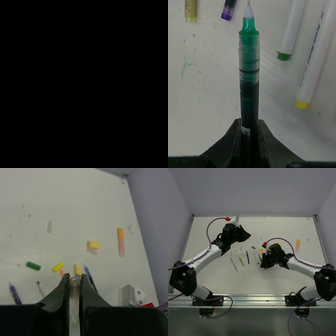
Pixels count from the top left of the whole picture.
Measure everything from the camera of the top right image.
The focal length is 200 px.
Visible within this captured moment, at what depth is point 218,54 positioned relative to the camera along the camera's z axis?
213 mm

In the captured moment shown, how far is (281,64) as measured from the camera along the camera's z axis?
186mm

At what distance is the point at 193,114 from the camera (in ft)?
0.798

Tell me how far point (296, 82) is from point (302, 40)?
0.122ft

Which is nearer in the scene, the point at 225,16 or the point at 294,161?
the point at 294,161

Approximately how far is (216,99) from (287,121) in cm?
8.2

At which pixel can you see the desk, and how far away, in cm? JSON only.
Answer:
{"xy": [186, 117], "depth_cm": 24.8}

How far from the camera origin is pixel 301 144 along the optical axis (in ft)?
0.626

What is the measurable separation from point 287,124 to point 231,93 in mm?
67

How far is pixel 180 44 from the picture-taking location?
233 mm

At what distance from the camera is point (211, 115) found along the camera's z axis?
23.1 cm

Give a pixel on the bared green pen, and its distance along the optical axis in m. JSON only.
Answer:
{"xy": [248, 66], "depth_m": 0.097}

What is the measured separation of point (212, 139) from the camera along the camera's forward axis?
0.237m

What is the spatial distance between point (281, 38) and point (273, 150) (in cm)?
11.6

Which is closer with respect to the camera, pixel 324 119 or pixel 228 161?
pixel 228 161

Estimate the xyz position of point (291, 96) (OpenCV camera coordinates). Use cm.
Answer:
(3.7, 1.2, 18.7)

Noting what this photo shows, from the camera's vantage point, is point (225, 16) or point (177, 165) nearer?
point (177, 165)

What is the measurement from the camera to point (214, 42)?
21.3 centimetres

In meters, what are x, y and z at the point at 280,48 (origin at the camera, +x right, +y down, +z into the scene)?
(0.025, -0.031, 0.175)
